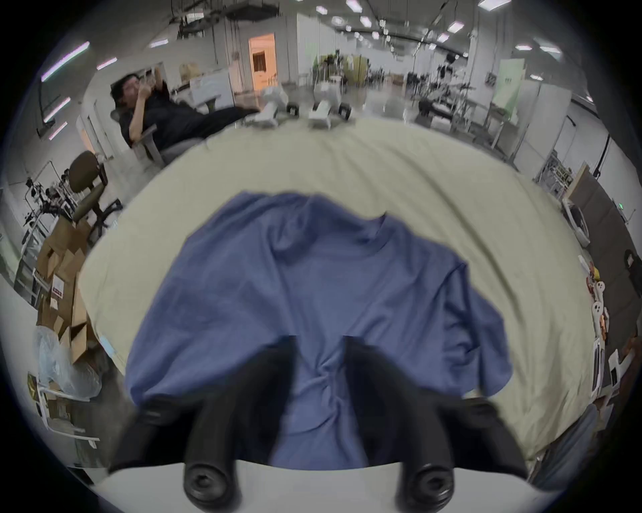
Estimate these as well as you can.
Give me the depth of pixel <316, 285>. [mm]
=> 207 millimetres
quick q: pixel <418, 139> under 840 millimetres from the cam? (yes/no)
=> yes
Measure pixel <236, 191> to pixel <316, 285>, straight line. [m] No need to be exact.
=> 0.28 metres
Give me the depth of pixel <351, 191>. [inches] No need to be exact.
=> 14 inches
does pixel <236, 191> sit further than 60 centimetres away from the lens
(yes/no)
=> no
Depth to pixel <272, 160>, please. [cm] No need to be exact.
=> 43 centimetres
